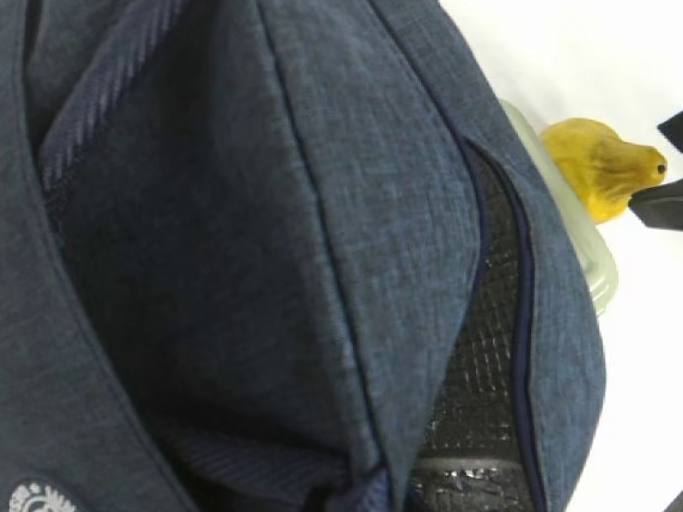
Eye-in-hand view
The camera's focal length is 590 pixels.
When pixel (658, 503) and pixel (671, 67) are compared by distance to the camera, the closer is pixel (658, 503).
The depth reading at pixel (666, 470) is 14.7 inches.
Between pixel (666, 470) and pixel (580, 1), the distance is 12.5 inches.
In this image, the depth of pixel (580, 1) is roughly 16.2 inches.
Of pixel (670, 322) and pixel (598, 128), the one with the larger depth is pixel (670, 322).
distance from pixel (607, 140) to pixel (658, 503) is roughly 8.9 inches
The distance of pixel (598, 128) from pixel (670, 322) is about 6.3 inches.
